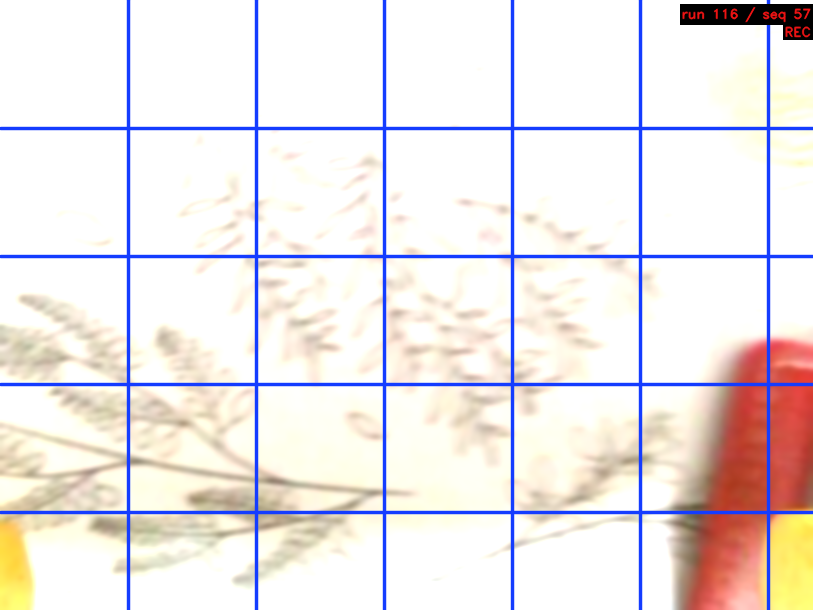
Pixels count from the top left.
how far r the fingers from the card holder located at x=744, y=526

~0.055 m

